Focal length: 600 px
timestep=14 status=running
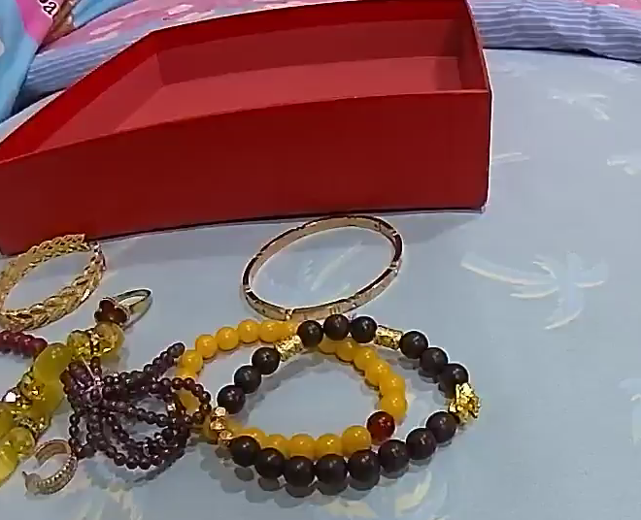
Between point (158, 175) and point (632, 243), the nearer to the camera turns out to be point (632, 243).
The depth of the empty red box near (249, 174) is 242 mm.
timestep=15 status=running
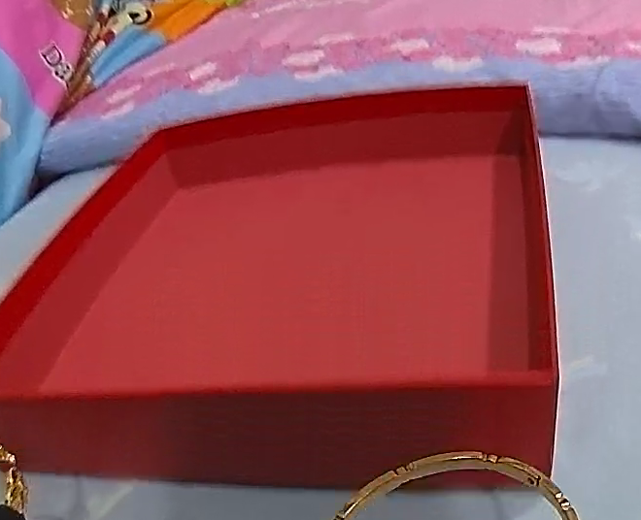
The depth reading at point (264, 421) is 169 mm.
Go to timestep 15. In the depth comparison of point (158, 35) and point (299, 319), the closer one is point (299, 319).
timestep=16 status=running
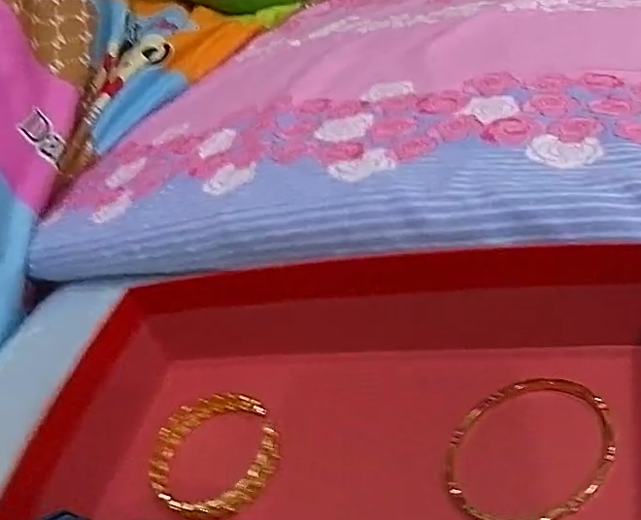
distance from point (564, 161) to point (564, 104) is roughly 70 mm
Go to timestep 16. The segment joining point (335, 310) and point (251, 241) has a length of 95 mm.
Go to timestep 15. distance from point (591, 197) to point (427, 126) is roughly 107 mm
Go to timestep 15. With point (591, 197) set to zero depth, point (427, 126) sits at 57 mm.
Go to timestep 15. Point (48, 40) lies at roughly 574 mm from the camera.
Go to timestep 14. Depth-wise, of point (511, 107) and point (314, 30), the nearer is point (511, 107).
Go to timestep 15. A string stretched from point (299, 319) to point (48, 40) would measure 505 mm.
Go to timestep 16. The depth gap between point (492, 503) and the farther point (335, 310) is 70 mm.
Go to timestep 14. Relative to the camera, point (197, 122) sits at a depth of 230 mm.
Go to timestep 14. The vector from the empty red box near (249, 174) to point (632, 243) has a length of 152 mm.
